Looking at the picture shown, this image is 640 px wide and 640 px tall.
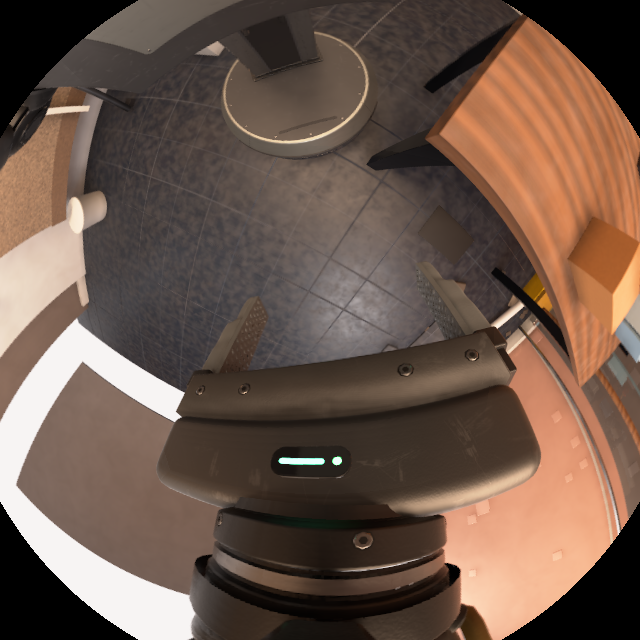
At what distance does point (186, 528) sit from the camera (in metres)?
1.595

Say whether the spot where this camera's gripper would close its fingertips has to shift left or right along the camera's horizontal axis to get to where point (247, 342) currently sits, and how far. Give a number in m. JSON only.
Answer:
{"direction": "left", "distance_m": 0.056}

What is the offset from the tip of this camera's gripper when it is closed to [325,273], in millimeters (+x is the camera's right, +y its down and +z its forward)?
(16, -212, 940)

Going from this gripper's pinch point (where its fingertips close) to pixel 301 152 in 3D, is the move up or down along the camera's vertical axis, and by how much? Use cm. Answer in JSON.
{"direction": "up", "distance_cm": 54.2}

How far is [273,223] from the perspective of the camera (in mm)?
949

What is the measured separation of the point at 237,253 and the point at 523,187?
3.715ft

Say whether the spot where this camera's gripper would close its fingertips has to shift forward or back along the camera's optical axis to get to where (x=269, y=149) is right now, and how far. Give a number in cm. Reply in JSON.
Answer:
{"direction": "forward", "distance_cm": 43.0}

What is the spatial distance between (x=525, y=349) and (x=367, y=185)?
1530 mm

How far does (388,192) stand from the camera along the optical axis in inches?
32.54

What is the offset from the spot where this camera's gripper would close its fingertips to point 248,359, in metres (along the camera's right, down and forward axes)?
(-0.055, 0.044, -0.023)

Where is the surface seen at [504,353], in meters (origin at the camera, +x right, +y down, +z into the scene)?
(0.068, 0.012, 0.061)

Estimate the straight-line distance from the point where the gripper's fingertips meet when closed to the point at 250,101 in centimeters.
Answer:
77.9

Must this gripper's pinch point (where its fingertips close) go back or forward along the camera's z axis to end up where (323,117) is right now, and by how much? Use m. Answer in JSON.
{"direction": "forward", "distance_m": 0.330}

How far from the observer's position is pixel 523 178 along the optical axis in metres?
0.132

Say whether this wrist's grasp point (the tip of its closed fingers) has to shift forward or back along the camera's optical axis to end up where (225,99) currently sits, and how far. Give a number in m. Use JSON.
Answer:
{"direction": "forward", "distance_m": 0.274}

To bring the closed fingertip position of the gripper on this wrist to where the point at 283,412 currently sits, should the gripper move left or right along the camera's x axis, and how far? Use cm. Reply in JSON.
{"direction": "left", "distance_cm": 2.2}

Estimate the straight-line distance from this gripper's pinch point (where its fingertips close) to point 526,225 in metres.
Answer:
0.249

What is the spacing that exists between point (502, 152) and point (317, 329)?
1226mm

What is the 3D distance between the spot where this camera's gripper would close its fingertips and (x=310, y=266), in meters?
0.956

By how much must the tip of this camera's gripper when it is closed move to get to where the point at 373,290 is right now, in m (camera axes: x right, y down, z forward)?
(0.268, -0.134, 0.979)
